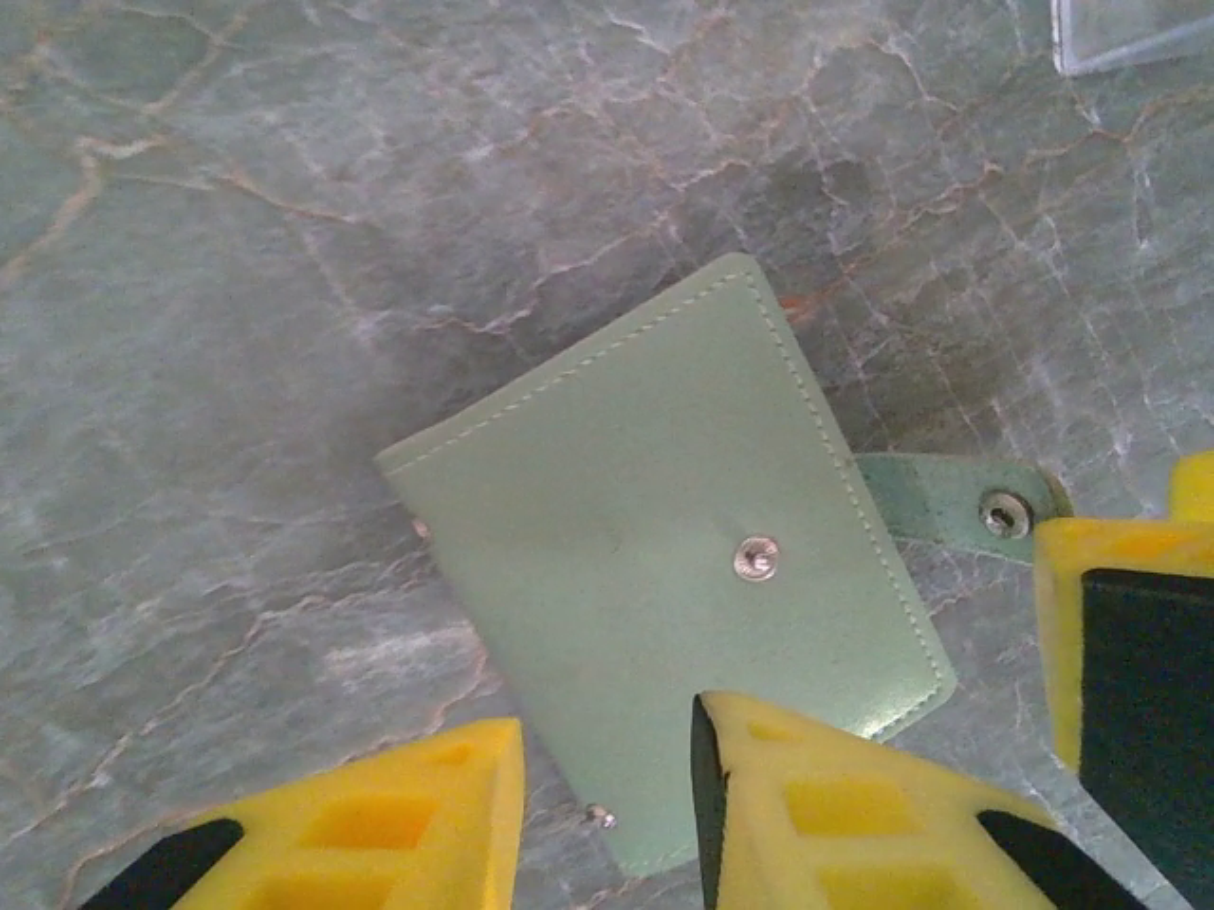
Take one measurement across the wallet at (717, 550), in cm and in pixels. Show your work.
Physical span: about 7.9 cm
Opposite edges: (503, 673), (857, 471)
Span in the image = sqrt((857 - 503)^2 + (673 - 471)^2) = 408 px
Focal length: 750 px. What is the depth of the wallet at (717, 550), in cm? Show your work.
Distance = focal length * physical span / span in the image = 750 * 7.9 / 408 = 14.5 cm
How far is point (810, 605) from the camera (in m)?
0.147
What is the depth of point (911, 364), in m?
0.164
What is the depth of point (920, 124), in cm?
15.3
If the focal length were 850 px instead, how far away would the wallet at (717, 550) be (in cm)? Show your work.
Distance = focal length * physical span / span in the image = 850 * 7.9 / 408 = 16.5 cm
